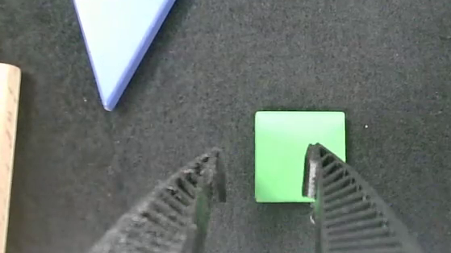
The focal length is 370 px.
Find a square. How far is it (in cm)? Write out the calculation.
Location: (298, 153)
Edge pixels: (300, 111), (300, 202)
Size in the image = 202 − 111 = 91 px
Physical size ≈ 3.6 cm
Distance = focal length × physical size / size in the image = 370 × 3.6 / 91 = 14.6 cm
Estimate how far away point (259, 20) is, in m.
0.156
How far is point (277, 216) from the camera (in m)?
0.149
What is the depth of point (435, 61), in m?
0.155
